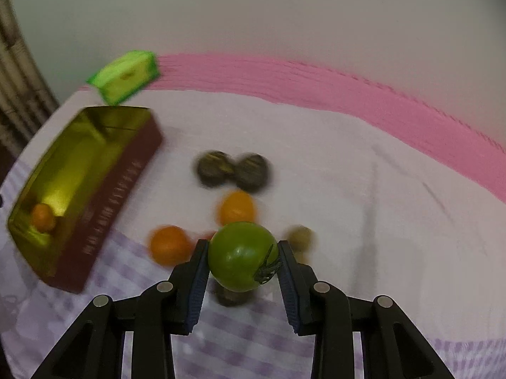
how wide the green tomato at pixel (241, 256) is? approx. 3.3 centimeters
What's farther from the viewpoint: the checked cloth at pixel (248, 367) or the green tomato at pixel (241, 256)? the checked cloth
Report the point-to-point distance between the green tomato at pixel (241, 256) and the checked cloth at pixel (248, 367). approx. 11.6 centimeters
